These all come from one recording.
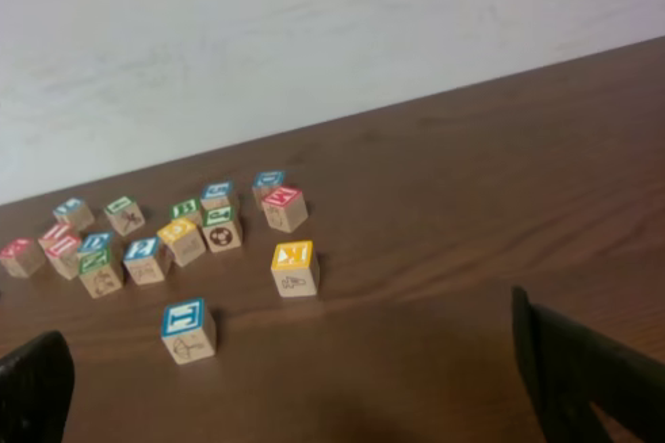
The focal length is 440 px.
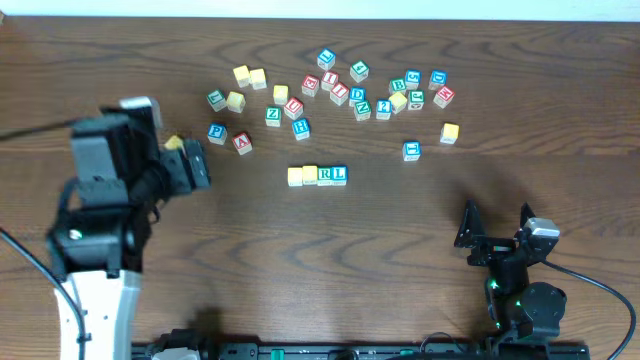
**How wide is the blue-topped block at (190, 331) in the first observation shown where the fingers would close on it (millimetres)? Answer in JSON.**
{"answer_mm": 36}

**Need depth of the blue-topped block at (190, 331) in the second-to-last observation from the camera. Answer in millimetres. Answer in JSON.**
{"answer_mm": 300}

